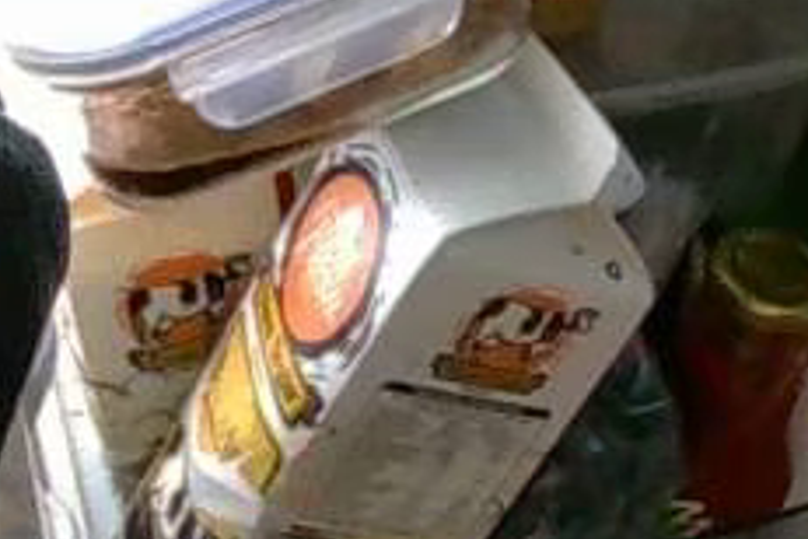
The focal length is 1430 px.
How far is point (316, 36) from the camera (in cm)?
31.7
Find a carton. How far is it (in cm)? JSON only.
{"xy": [449, 292], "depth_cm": 33.6}
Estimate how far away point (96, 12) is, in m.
0.30
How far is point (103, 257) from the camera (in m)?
0.40
